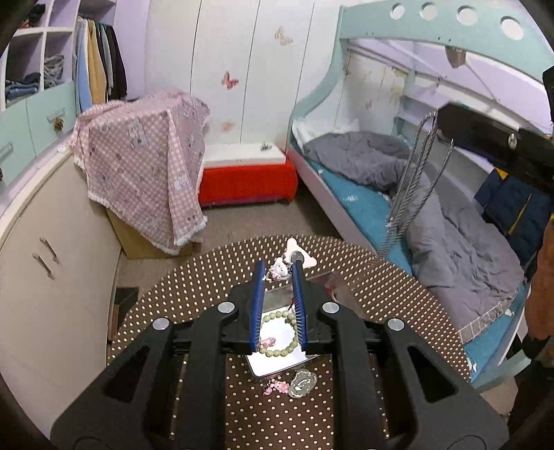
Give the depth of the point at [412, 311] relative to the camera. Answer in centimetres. 29 cm
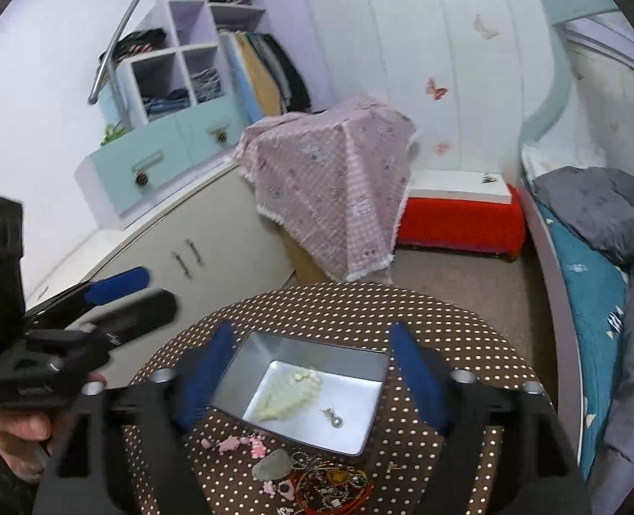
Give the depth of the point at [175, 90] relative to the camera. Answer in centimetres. 80 cm
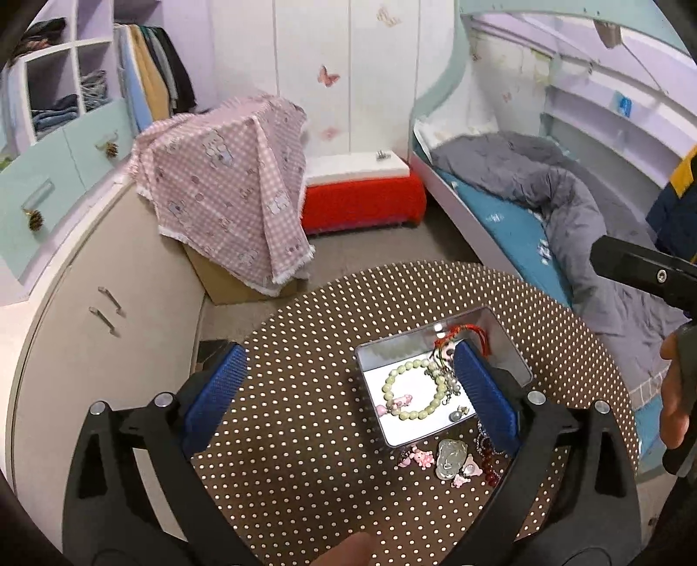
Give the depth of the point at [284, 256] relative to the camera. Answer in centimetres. 91 cm
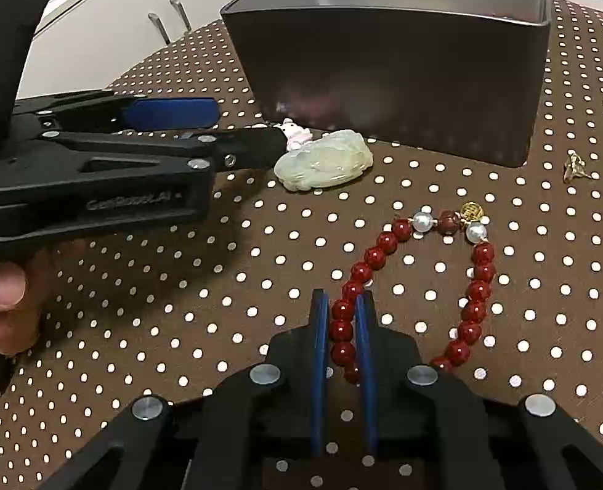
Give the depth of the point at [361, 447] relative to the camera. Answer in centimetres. 10 cm
